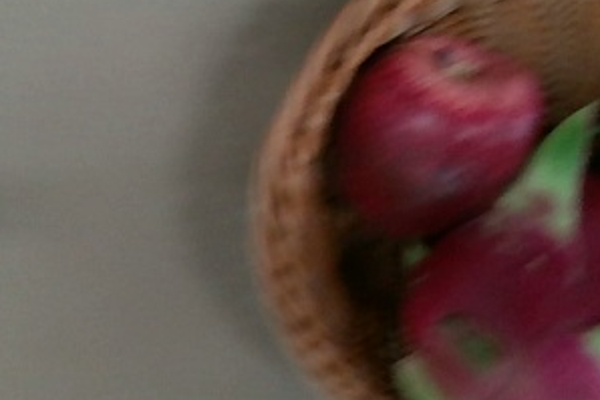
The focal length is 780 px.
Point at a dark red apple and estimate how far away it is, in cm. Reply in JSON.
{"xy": [437, 125], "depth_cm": 28.4}
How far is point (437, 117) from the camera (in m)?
0.284
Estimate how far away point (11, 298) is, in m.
0.377
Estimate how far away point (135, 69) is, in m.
0.348
